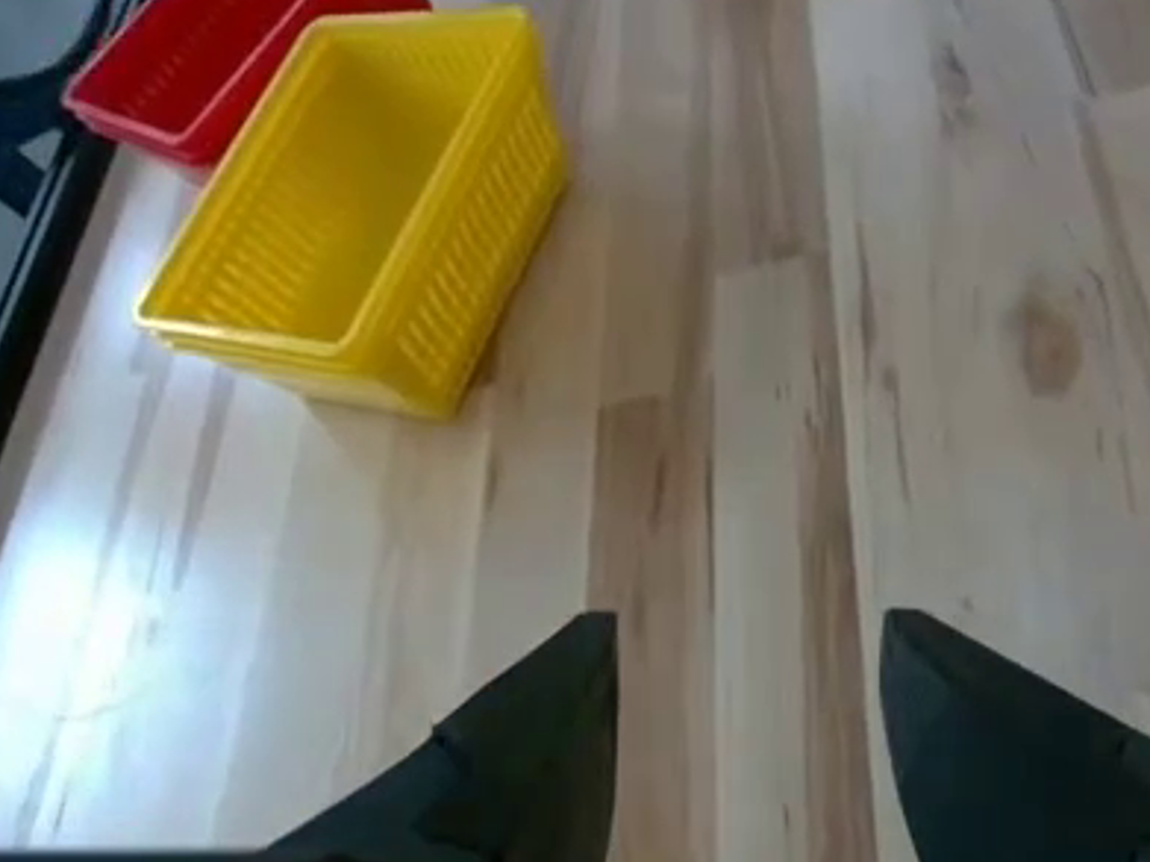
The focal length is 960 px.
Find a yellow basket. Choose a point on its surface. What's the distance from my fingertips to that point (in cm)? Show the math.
Where the fingertips would meet: at (763, 661), depth ≈ 11.0 cm
Yellow basket: at (357, 239), depth ≈ 42.6 cm
Forward = object depth − fingertip depth = 42.6 − 11.0 = 31.6 cm
Right of the fingertips ≈ -15.3 cm
Down from the fingertips ≈ -13.3 cm
Total distance = √(forward² + right² + down²) = √(31.6² + (-15.3)² + (-13.3)²) = 37.5 cm
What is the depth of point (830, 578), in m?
0.292
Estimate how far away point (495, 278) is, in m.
0.376
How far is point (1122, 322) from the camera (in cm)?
29.6
